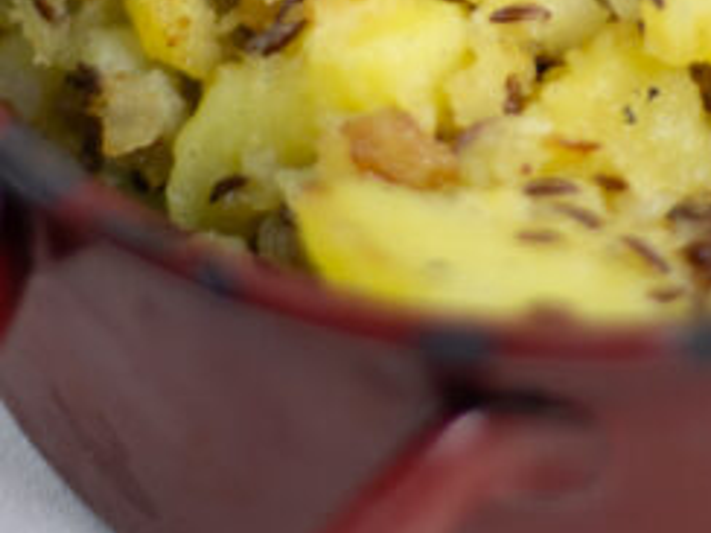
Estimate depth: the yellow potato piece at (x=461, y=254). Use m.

It's about 0.253 metres away.

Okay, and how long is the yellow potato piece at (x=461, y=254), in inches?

That's around 1.3 inches.

